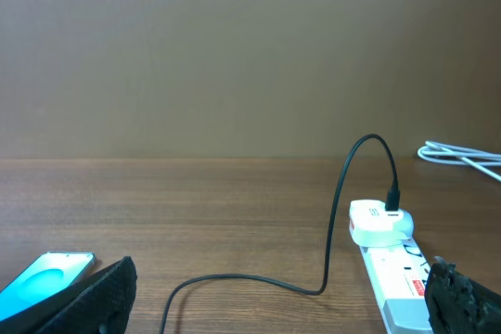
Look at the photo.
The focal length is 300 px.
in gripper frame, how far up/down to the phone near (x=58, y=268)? 6.9 in down
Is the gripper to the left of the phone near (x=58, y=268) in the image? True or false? false
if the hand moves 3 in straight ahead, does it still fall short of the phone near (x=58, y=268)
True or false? true
